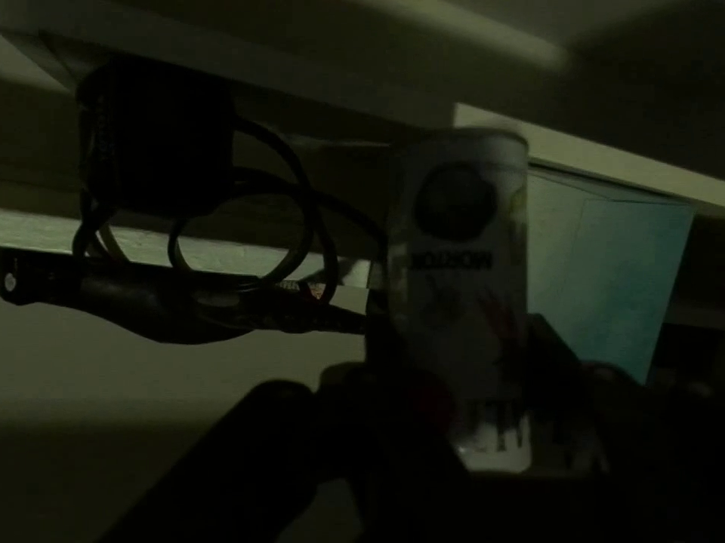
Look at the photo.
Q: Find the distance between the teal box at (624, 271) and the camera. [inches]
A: 11.2 inches
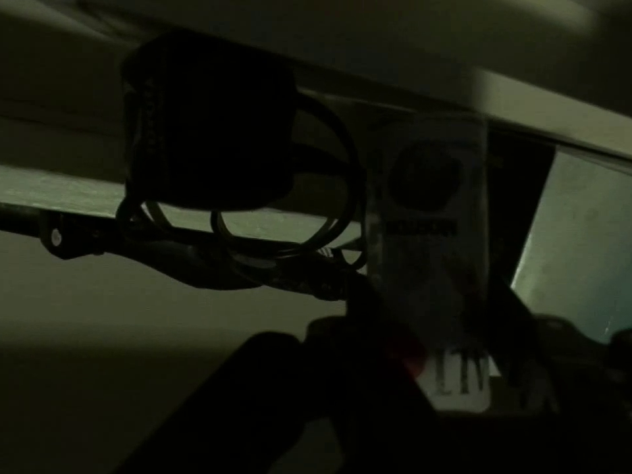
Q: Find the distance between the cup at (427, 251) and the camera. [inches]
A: 5.7 inches
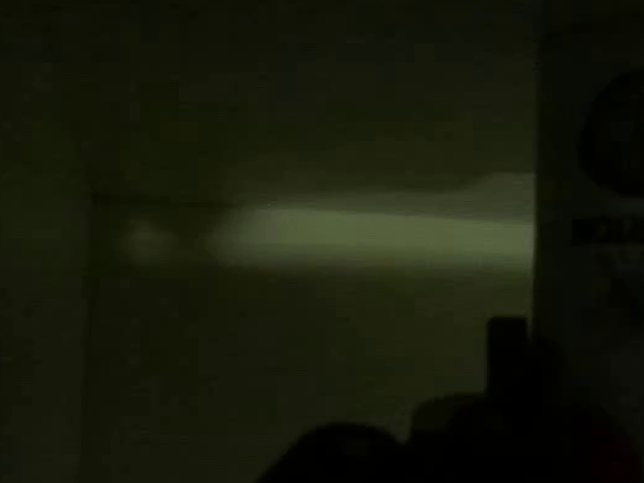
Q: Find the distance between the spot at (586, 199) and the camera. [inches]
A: 5.4 inches
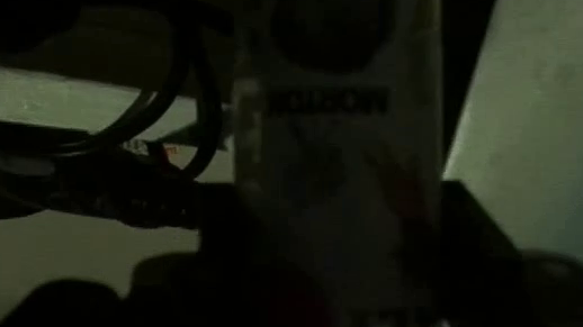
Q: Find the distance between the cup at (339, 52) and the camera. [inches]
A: 5.7 inches
